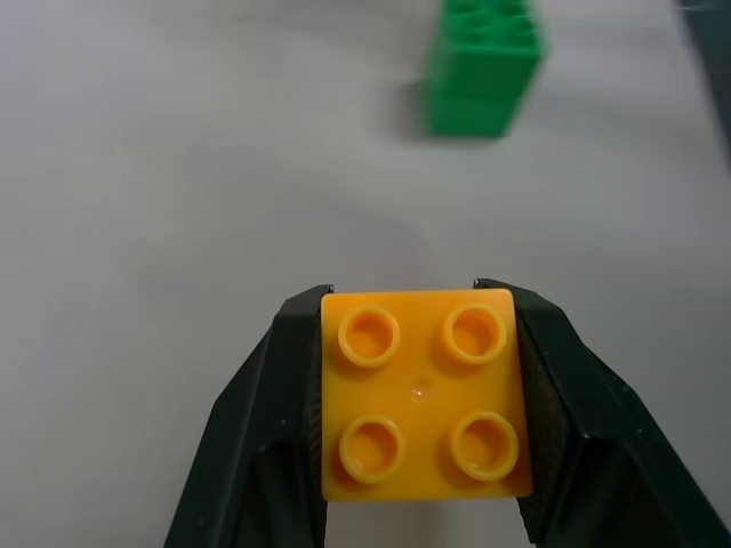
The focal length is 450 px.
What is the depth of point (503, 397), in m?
0.07
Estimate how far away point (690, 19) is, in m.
0.21
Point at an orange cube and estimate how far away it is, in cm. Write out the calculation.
Location: (422, 393)
Edges: (423, 291), (428, 500)
Size in pixels = sqrt((428 - 423)^2 + (500 - 291)^2) = 209 px
Real size ≈ 3.3 cm
Distance = focal length * real size / size in pixels = 450 * 3.3 / 209 = 7.1 cm
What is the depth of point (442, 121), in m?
0.16
